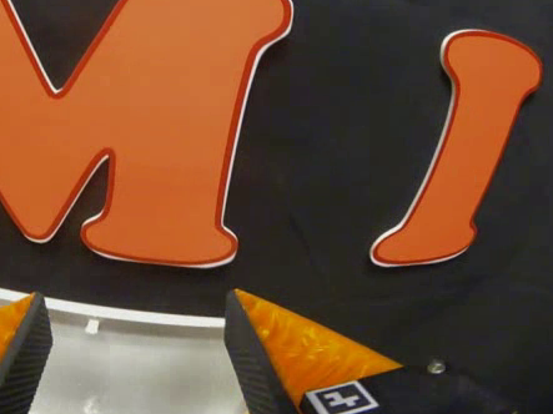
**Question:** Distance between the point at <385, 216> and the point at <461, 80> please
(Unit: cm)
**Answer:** about 16.2 cm

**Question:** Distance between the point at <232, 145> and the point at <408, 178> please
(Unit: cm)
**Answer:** about 18.2 cm

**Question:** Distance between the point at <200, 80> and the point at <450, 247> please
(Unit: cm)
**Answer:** about 36.1 cm

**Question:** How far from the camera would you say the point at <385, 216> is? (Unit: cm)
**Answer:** about 39.5 cm

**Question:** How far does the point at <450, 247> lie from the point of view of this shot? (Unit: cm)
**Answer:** about 44.9 cm

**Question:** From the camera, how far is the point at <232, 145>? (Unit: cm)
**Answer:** about 30.7 cm

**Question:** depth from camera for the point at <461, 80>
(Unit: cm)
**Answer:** about 33.2 cm

